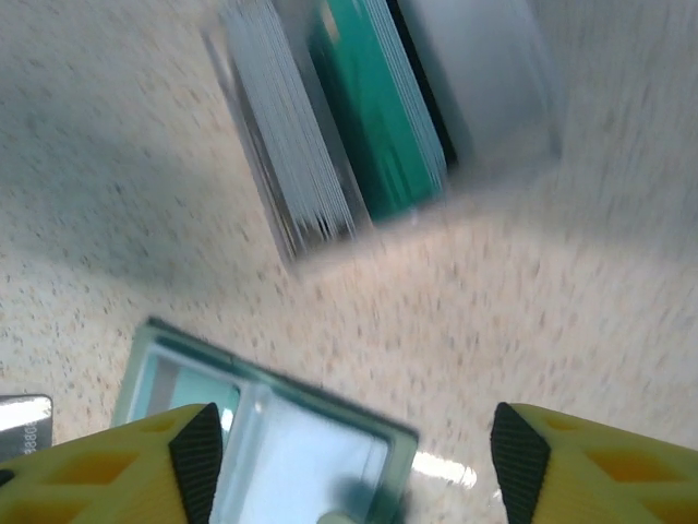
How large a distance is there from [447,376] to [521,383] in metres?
0.032

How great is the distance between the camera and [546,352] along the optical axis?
0.603ft

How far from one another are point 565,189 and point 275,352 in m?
0.153

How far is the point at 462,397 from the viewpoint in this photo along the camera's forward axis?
0.194 metres

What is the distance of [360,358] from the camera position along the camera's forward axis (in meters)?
0.205

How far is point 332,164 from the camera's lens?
145 millimetres

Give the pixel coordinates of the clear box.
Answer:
[491, 76]

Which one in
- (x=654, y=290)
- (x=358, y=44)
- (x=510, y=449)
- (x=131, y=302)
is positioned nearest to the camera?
(x=510, y=449)

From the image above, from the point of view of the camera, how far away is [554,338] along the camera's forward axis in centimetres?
18.3

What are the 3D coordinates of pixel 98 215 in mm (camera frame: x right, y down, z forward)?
(-142, -29, 238)

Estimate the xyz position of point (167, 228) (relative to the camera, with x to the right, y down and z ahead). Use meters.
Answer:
(-0.098, -0.020, 0.228)

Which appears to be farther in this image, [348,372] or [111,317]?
[111,317]

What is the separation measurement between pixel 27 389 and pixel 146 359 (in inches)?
3.93

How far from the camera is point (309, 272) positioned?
209mm

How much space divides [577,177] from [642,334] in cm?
7.0

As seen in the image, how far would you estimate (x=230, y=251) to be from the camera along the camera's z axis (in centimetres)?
21.9

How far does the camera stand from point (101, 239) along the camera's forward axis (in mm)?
239

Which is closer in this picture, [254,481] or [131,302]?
[254,481]
